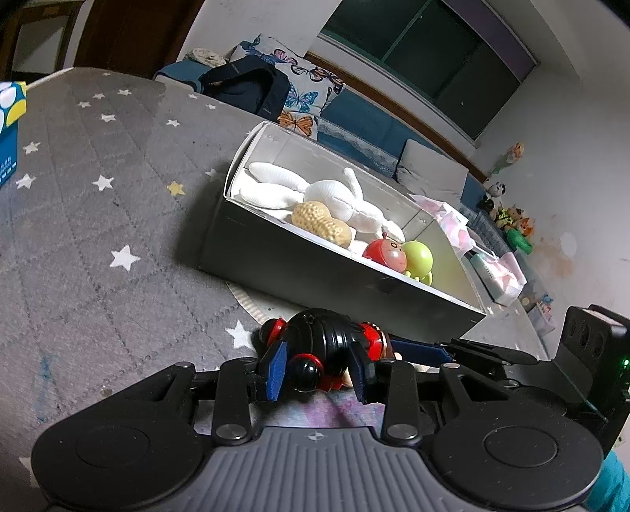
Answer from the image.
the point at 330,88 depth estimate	1.423 m
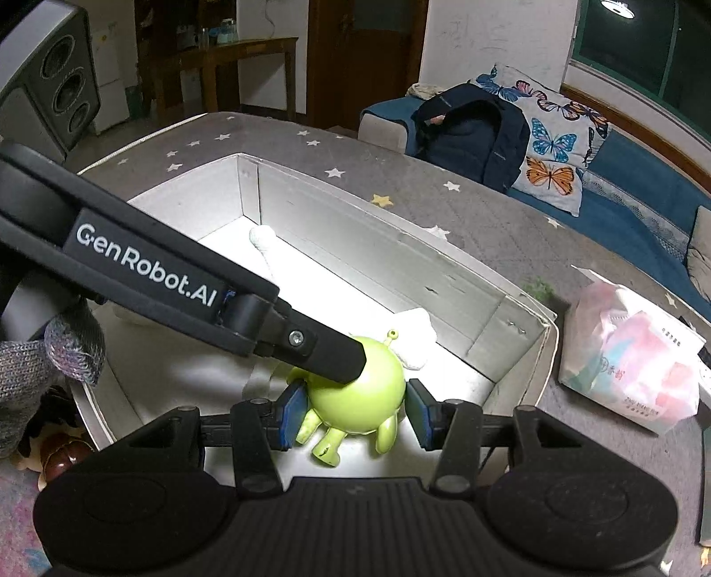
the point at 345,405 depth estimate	0.133 m
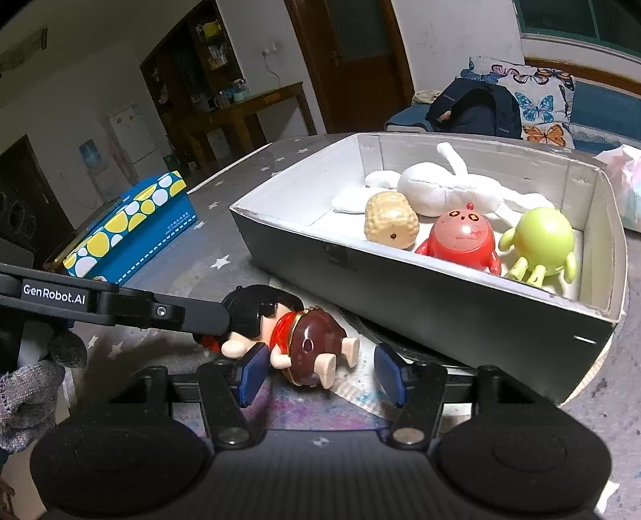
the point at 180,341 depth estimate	0.247 m
